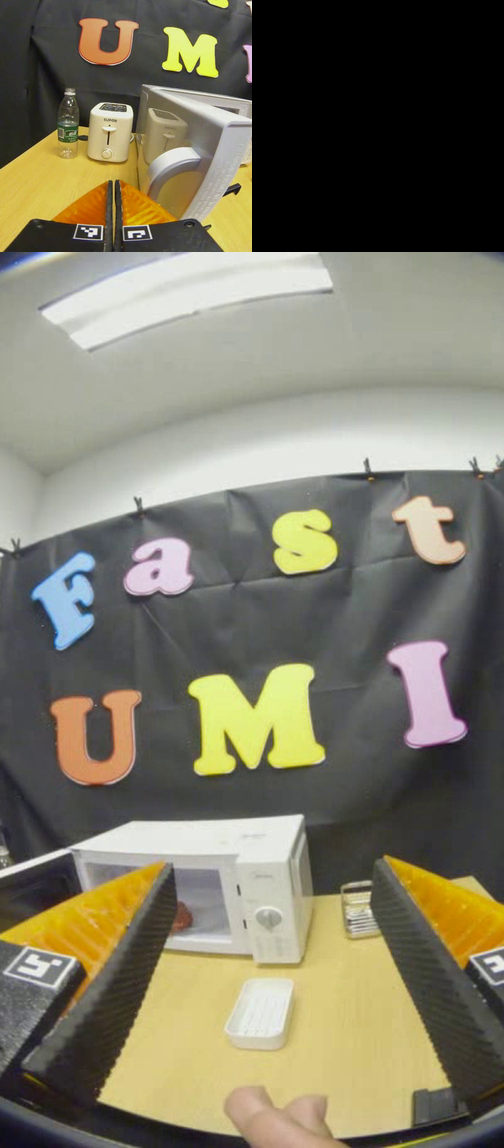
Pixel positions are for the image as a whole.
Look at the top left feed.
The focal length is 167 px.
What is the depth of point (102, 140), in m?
0.440
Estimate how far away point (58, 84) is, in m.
0.779
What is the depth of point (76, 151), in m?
0.461
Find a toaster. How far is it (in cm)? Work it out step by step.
Pixel: (110, 138)
Endpoints: (89, 130), (131, 134)
Span in pixels = sqrt((131 - 89)**2 + (134 - 130)**2) = 42 px
Real span ~ 11.4 cm
Distance from the camera = focal length * real span / span in pixels = 167 * 11.4 / 42 = 45.3 cm
